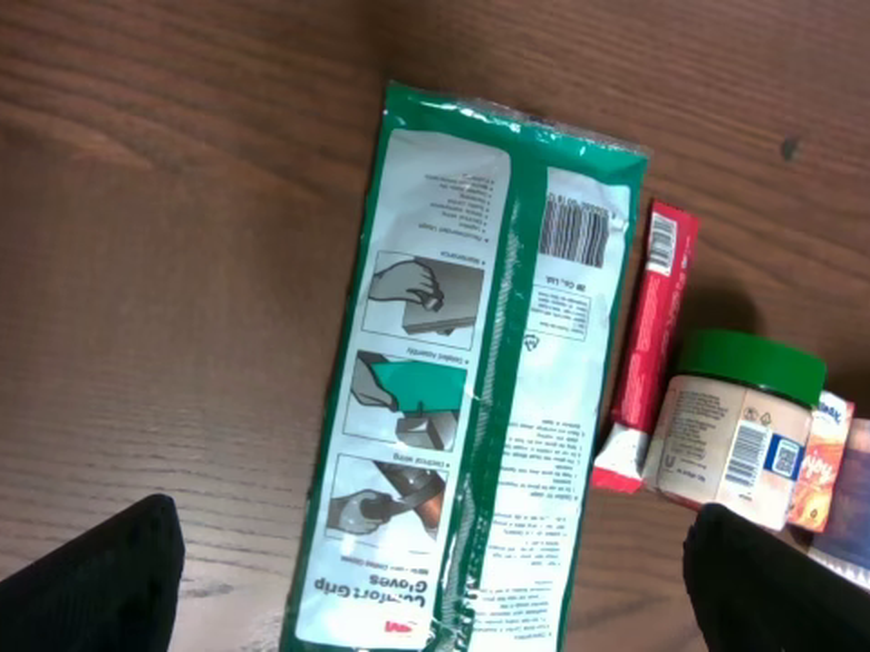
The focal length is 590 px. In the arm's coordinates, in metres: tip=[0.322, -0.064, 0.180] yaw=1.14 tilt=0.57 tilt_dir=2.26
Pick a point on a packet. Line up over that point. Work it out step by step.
Packet: at (434, 564)
Spot straight below the gripper: (332, 421)
Gap right in the picture ≈ 0.047 m
Gap up in the picture ≈ -0.066 m
Picture right, in the arm's axes = (cos(yaw), sin(yaw)) = (cos(1.14), sin(1.14)) = (0.418, 0.909)
Picture up, in the arm's axes = (-sin(yaw), cos(yaw)) = (-0.909, 0.418)
Move = gap right × picture right + gap up × picture up = 0.047 × (0.418, 0.909) + (-0.066) × (-0.909, 0.418) = (0.080, 0.015) m
New position = tip + move = (0.322, -0.064) + (0.080, 0.015) = (0.402, -0.049) m
Length of the move = √(0.080² + 0.015²) = 0.081 m
Lined up before the move (within 0.02 m)? 0.081 ≥ 0.02, so no
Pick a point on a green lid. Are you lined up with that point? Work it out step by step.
Green lid: at (733, 355)
Spot straight below the gripper: (332, 421)
Gap right in the picture ≈ 0.180 m
Gap up in the picture ≈ 0.031 m
Picture right, in the arm's axes = (cos(yaw), sin(yaw)) = (cos(1.14), sin(1.14)) = (0.418, 0.909)
Picture up, in the arm's axes = (-sin(yaw), cos(yaw)) = (-0.909, 0.418)
Move = gap right × picture right + gap up × picture up = 0.180 × (0.418, 0.909) + 0.031 × (-0.909, 0.418) = (0.047, 0.177) m
New position = tip + move = (0.322, -0.064) + (0.047, 0.177) = (0.369, 0.113) m
Length of the move = √(0.047² + 0.177²) = 0.183 m
Lined up (within 0.02 m)? 0.183 ≥ 0.02, so no
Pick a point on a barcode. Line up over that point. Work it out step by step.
Barcode: at (575, 220)
Spot straight below the gripper: (332, 421)
Gap right in the picture ≈ 0.116 m
Gap up in the picture ≈ 0.099 m
Picture right, in the arm's axes = (cos(yaw), sin(yaw)) = (cos(1.14), sin(1.14)) = (0.418, 0.909)
Picture up, in the arm's axes = (-sin(yaw), cos(yaw)) = (-0.909, 0.418)
Move = gap right × picture right + gap up × picture up = 0.116 × (0.418, 0.909) + 0.099 × (-0.909, 0.418) = (-0.042, 0.147) m
New position = tip + move = (0.322, -0.064) + (-0.042, 0.147) = (0.280, 0.083) m
Length of the move = √((-0.042)² + 0.147²) = 0.153 m
Lined up before the move (within 0.02 m)? 0.153 ≥ 0.02, so no
